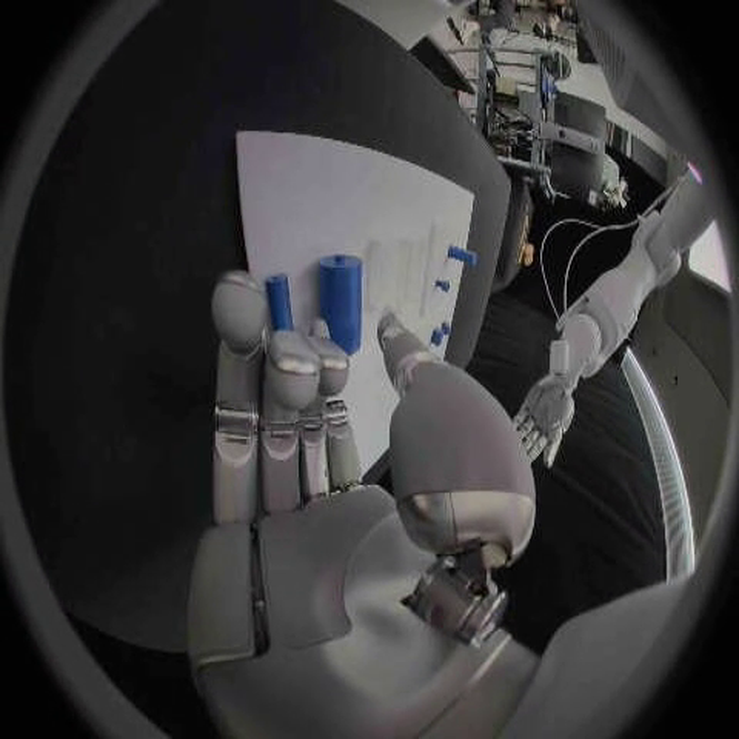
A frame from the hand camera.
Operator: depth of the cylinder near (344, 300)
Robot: That's 13.9 centimeters.
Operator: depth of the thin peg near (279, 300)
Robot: That's 12.0 centimeters.
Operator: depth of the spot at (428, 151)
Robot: That's 18.6 centimeters.
